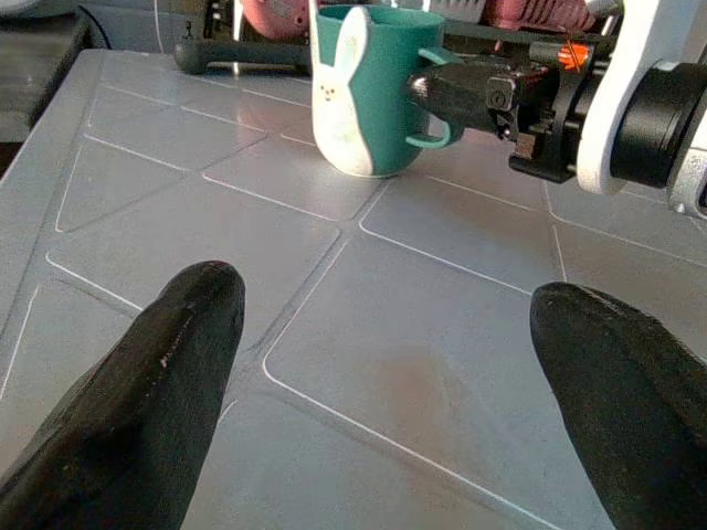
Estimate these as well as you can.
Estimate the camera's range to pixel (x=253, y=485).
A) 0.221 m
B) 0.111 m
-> B)
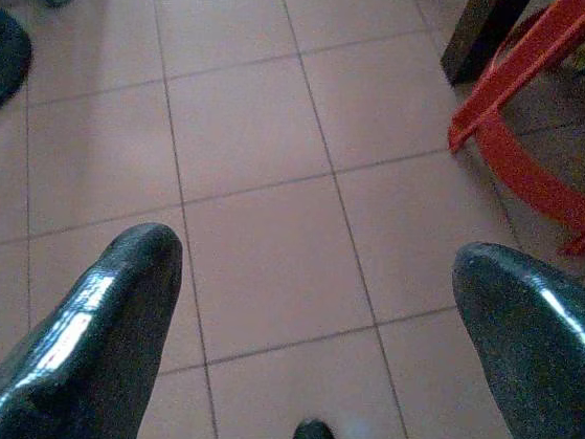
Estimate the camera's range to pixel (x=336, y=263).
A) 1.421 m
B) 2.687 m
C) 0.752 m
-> C)
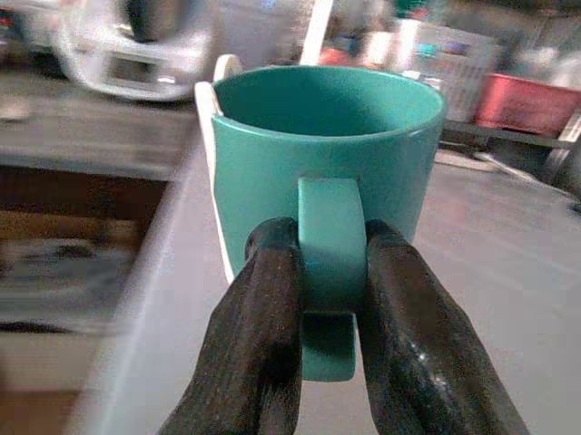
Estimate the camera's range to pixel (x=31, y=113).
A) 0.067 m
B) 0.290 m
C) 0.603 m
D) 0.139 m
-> C)
